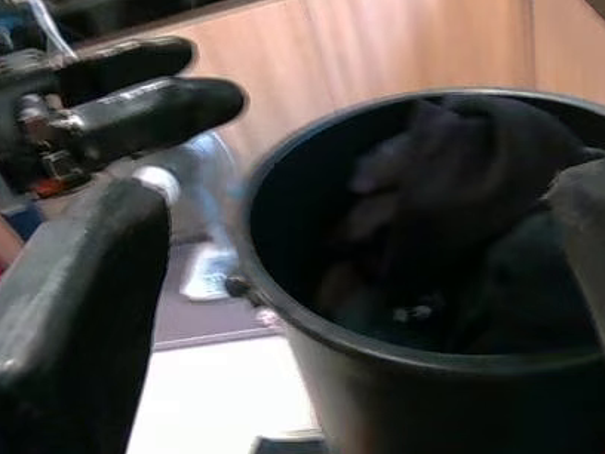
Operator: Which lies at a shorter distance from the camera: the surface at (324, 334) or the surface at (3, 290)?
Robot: Between the surface at (324, 334) and the surface at (3, 290), the one that comes first in depth is the surface at (3, 290).
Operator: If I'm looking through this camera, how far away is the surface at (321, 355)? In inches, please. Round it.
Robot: The surface at (321, 355) is at a depth of 12 inches.
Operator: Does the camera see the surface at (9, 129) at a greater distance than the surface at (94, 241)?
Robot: Yes.
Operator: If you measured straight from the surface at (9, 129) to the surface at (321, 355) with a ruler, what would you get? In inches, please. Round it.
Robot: The segment joining the surface at (9, 129) and the surface at (321, 355) has a length of 7 inches.
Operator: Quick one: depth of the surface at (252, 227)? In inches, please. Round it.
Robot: The z-distance from the camera to the surface at (252, 227) is 15 inches.
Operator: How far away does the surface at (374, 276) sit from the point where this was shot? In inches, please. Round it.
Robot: In camera coordinates, the surface at (374, 276) has a depth of 17 inches.
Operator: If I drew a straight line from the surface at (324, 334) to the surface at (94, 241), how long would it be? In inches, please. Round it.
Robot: From the surface at (324, 334) to the surface at (94, 241) it is 9 inches.
